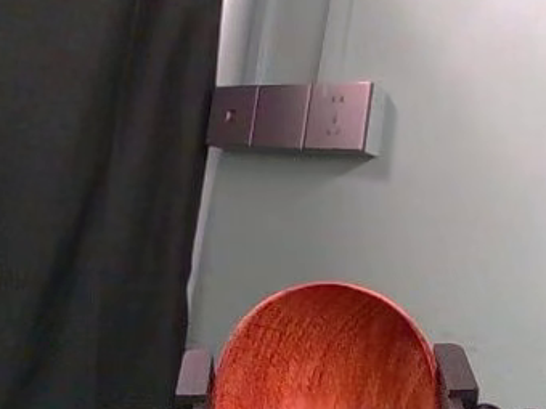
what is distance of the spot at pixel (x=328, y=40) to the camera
Roughly 84 cm.
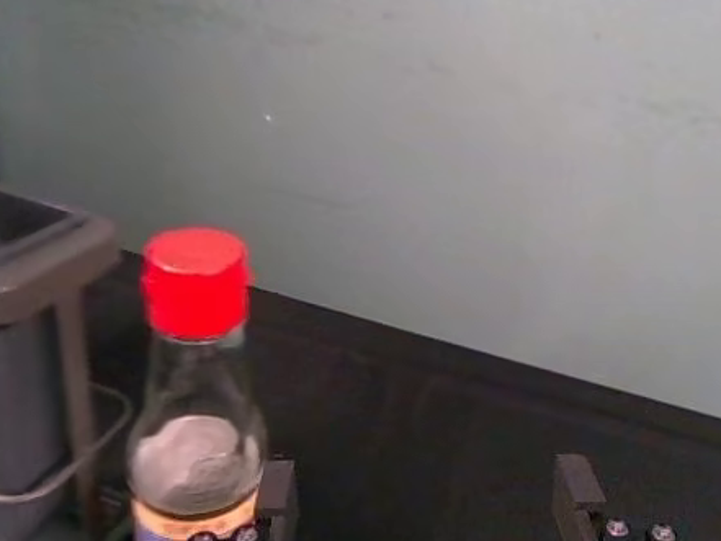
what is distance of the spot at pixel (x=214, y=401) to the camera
Roughly 21 cm.
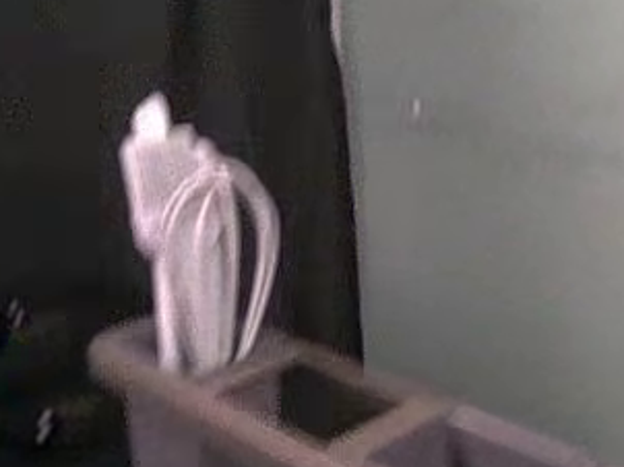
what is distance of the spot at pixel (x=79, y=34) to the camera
Roughly 89 cm.
